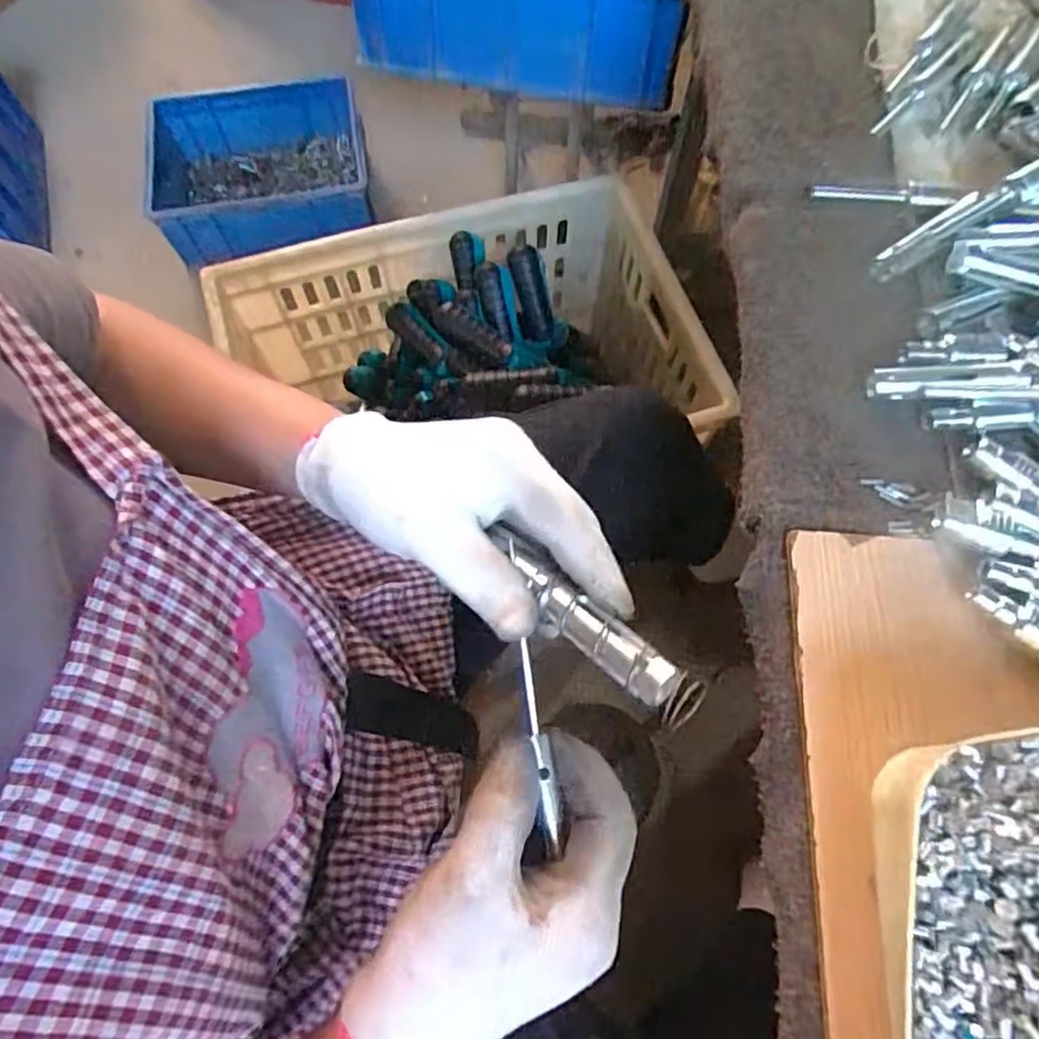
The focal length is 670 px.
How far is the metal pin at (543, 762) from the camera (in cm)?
27.6
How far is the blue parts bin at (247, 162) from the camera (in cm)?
112.0
